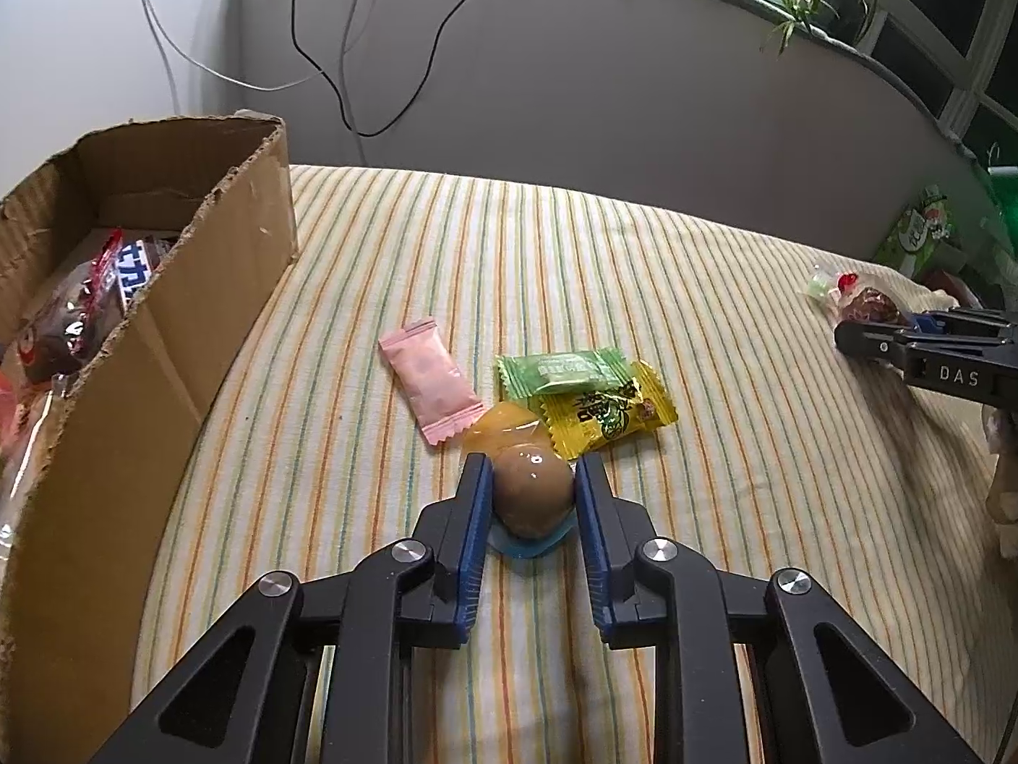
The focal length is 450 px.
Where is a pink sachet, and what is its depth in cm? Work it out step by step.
Pixel: (443, 401)
Opposite edges: (405, 392), (458, 366)
Span in pixels = √((458 − 405)² + (392 − 366)²) = 59 px
True span ≈ 2.1 cm
Depth = focal length × true span / span in pixels = 450 × 2.1 / 59 = 16.0 cm
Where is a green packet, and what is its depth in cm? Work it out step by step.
Pixel: (556, 372)
Opposite edges: (501, 379), (630, 368)
Span in pixels = √((630 − 501)² + (379 − 368)²) = 129 px
True span ≈ 4.8 cm
Depth = focal length × true span / span in pixels = 450 × 4.8 / 129 = 16.7 cm
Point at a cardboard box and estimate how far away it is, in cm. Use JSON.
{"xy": [207, 179], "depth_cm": 15.6}
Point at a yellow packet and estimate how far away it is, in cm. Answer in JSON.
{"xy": [584, 421], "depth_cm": 14.9}
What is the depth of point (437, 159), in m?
0.559
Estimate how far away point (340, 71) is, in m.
0.436
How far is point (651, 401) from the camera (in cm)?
15.7
